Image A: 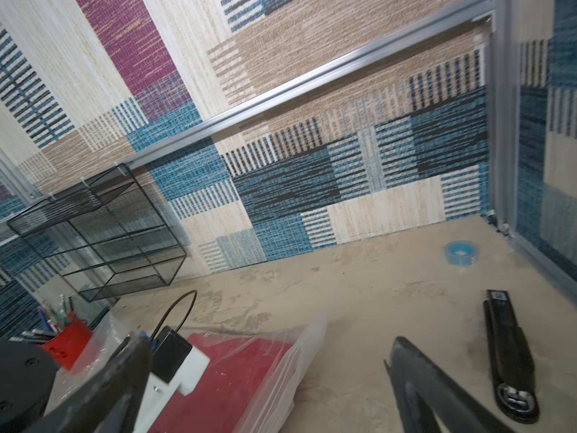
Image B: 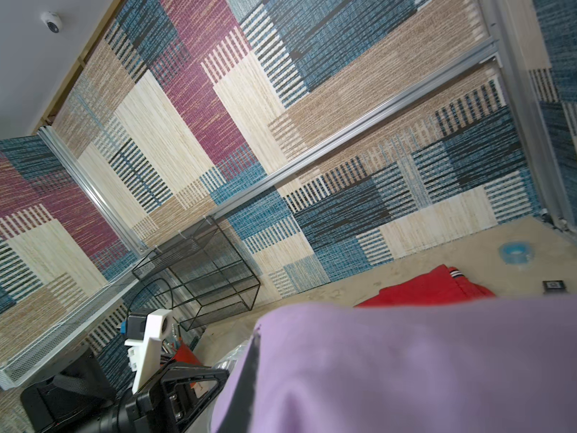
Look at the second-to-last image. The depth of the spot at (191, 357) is 20.9cm.
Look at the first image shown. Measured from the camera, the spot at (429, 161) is 56.9cm away.
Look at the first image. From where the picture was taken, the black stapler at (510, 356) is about 29.1cm away.
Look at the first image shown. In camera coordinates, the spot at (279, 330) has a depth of 50.8cm.
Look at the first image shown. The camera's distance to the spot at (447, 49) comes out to 46.6cm.
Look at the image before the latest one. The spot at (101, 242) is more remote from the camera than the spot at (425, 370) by 69.9cm.
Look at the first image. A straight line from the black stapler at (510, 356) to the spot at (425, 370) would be 31.4cm long.
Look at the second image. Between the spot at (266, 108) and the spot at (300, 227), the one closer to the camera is the spot at (266, 108).
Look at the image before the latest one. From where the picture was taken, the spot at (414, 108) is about 51.7cm away.
